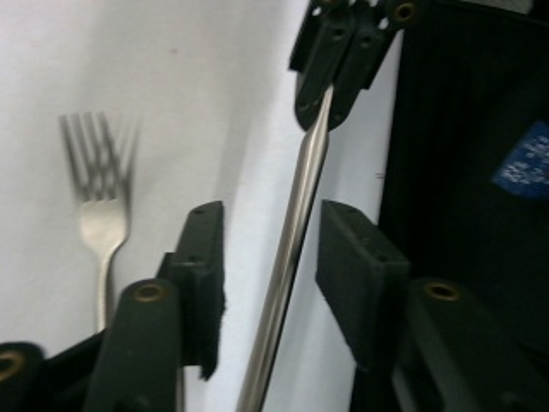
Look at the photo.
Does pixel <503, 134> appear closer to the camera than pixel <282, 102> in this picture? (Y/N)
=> N
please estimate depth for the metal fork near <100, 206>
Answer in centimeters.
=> Roughly 17.1 cm.
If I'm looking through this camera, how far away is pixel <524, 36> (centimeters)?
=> About 25.9 cm.
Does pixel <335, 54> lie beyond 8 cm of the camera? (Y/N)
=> Y
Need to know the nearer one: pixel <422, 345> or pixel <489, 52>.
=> Pixel <422, 345>, I think.
